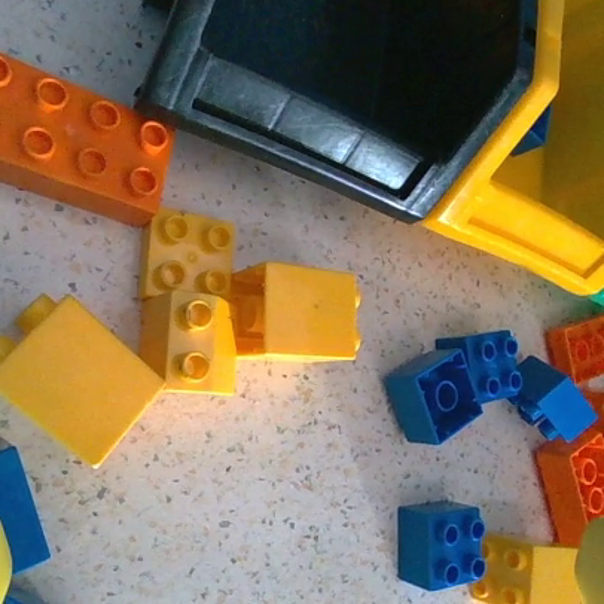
If a cursor that belongs on the orange brick at x=61, y=133 sat on the blue brick at x=442, y=545 instead, which way would it be off, right or left? Answer: Right
If this image were rotated a full 360 degrees, on which side of the orange brick at x=61, y=133 would the blue brick at x=442, y=545 be, left or right? Answer: Right
